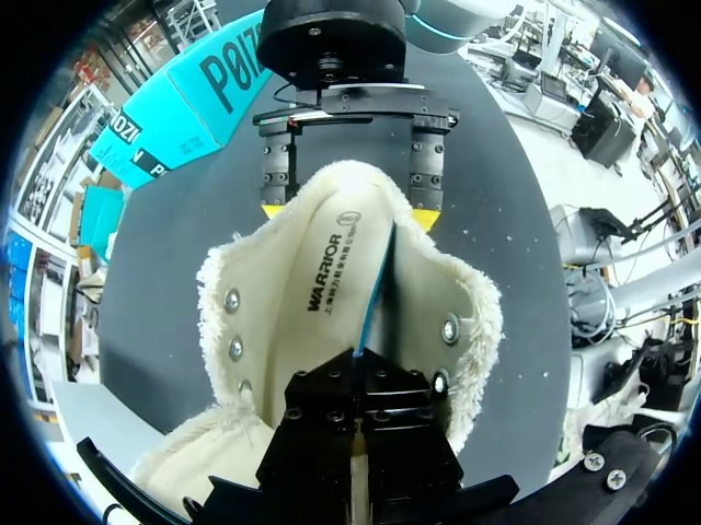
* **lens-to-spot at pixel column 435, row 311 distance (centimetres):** 8.2
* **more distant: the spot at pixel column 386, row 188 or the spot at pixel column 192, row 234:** spot at pixel column 192, row 234
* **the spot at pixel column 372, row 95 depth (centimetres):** 10.6
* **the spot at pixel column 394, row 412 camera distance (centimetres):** 6.5
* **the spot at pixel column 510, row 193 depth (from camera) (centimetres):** 18.3
